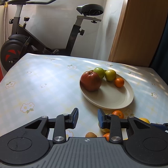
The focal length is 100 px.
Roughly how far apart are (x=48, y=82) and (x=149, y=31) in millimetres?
612

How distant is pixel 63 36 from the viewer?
1088 millimetres

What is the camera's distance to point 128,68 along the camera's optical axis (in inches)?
19.43

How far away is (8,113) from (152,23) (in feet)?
2.575

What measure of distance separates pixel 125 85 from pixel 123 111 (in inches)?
4.51

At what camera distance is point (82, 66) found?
43.4 centimetres

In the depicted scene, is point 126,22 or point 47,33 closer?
point 126,22

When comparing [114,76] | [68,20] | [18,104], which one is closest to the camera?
[18,104]

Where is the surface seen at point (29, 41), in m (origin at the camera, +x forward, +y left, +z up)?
(0.690, 0.476, 0.370)

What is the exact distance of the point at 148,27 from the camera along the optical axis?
1.315ft

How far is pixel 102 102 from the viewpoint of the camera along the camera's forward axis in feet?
0.946

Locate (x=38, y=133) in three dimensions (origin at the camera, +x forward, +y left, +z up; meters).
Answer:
(0.062, 0.036, -0.038)

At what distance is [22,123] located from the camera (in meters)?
0.195

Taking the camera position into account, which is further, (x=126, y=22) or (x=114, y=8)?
(x=114, y=8)

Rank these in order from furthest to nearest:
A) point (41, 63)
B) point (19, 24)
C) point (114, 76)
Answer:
point (19, 24) → point (41, 63) → point (114, 76)

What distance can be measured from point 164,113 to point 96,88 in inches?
11.78

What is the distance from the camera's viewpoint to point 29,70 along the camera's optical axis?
0.366 meters

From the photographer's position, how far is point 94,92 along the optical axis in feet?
1.025

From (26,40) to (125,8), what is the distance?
2.575ft

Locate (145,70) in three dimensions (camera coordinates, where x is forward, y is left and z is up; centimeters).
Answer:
(51.9, -38.2, 8.5)

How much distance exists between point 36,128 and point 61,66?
362 mm

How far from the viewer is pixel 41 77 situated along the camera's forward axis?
34.1cm

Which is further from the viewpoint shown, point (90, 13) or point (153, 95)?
point (90, 13)
